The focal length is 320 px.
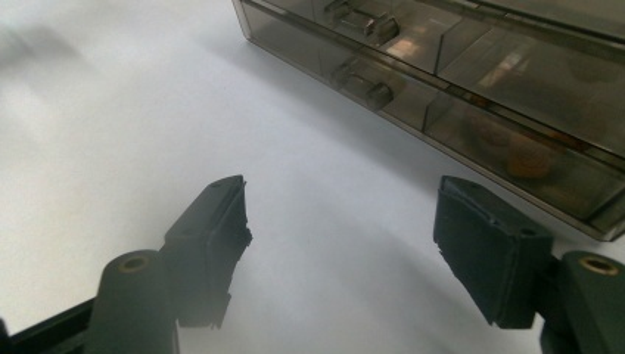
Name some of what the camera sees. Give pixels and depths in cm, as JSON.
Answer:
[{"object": "drawer fronts", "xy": [457, 81], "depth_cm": 12.1}]

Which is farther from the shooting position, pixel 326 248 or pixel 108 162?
pixel 108 162

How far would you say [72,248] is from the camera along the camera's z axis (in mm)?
157

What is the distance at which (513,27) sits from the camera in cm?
9.3

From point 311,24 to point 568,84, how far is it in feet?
0.380

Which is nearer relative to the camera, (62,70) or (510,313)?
(510,313)

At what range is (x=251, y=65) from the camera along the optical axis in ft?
0.709

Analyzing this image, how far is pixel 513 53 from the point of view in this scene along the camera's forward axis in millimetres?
98

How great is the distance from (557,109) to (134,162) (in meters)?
0.198

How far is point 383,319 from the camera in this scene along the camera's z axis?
116 millimetres

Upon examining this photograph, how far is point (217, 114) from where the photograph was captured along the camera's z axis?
7.64 inches

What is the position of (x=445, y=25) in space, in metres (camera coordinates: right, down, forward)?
(0.046, -0.052, 0.109)

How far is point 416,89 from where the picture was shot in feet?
0.454

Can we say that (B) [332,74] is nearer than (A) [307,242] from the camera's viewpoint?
No

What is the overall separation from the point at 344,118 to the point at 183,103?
106 millimetres

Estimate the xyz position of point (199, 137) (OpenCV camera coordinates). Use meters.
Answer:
(-0.065, -0.022, 0.185)

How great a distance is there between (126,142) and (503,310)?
205 mm

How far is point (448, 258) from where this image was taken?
0.094m
